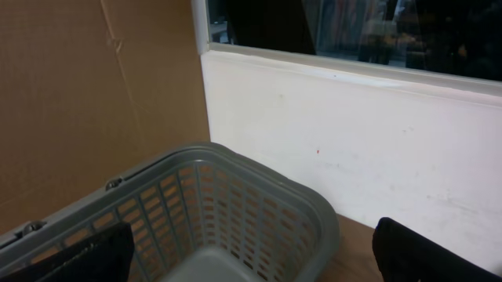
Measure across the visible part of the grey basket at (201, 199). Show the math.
Physical span: about 34.9 cm
Edges: (58, 212), (334, 212)
Span in pixels = 334 - 58 = 276 px
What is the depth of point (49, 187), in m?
0.45
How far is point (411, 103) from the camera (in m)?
0.47
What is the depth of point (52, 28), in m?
0.39
